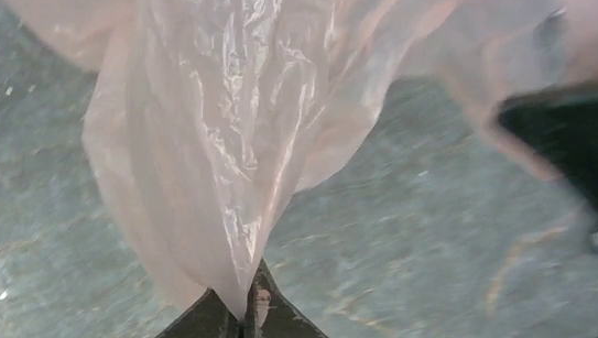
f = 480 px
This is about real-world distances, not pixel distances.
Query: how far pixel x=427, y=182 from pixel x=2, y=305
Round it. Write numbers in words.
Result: thirty-four centimetres
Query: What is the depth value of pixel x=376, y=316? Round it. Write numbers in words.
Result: thirty-nine centimetres
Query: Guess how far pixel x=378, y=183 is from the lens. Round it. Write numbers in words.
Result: forty centimetres
